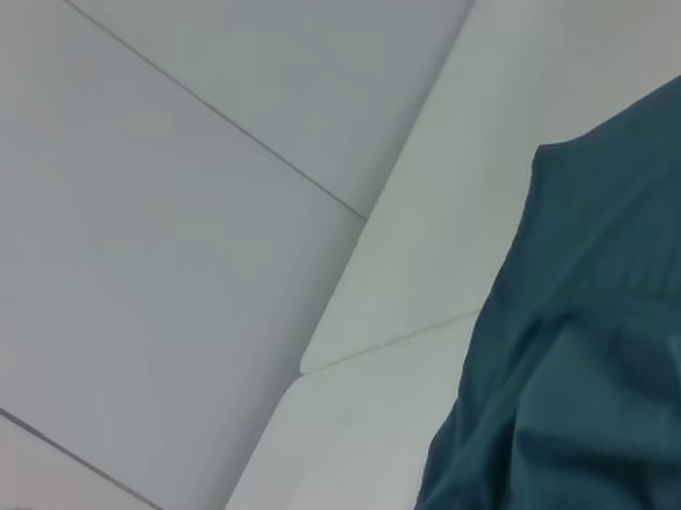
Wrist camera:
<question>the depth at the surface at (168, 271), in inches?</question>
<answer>About 41.0 inches.</answer>
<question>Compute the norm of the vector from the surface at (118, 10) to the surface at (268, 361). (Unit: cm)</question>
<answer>Straight line: 41.6 centimetres.</answer>
